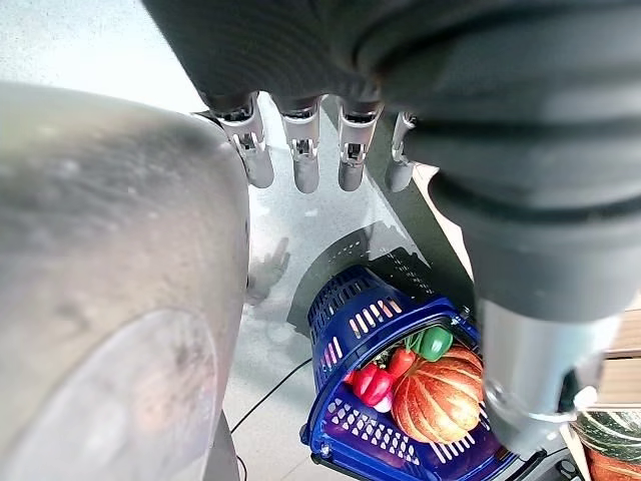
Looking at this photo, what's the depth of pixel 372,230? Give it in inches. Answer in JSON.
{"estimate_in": 29.9}
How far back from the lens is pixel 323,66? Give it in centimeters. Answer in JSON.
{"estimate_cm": 6.4}
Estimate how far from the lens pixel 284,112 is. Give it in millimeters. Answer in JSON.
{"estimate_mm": 108}
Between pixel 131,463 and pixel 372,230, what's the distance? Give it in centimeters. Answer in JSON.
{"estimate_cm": 68.5}
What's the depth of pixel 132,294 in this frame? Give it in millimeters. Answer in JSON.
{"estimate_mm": 124}
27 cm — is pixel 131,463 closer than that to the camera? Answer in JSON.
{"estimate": true}
